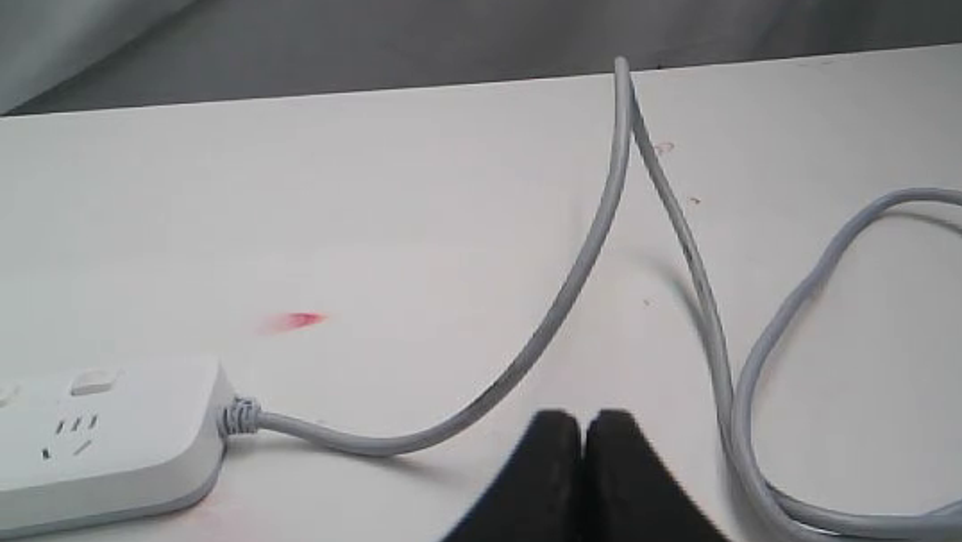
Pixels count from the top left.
Prompt: To close up the space between the gripper and the switch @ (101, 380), which way should the gripper move sideways?
1) right
2) left
Response: 2) left

Prompt: Which way sideways should the power strip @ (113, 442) move so that it sits halfway across the photo horizontally?
1) right
2) left
Response: 1) right

